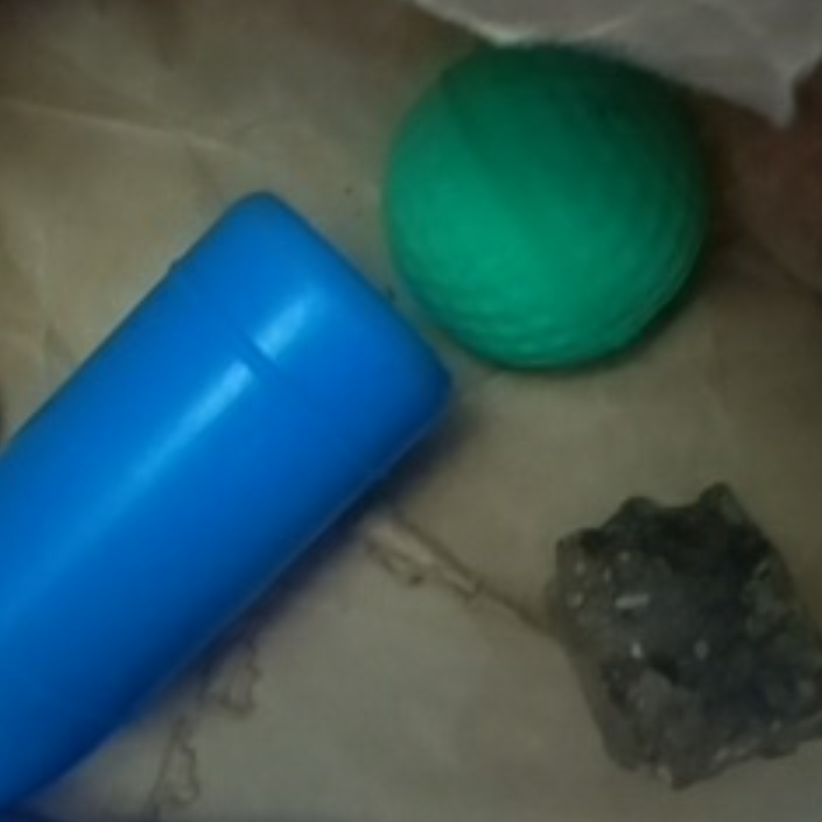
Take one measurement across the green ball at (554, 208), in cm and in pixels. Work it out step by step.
Real size ≈ 3.8 cm
Opposite edges: (386, 208), (704, 208)
Apparent size = 704 - 386 = 318 px
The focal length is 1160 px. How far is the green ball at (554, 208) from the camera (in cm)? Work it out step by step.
Distance from the camera = focal length * real size / apparent size = 1160 * 3.8 / 318 = 13.9 cm
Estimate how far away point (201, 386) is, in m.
0.12
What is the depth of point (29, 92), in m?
0.16
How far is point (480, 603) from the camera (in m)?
0.15
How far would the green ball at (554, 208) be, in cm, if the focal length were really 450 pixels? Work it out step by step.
Distance from the camera = focal length * real size / apparent size = 450 * 3.8 / 318 = 5.4 cm
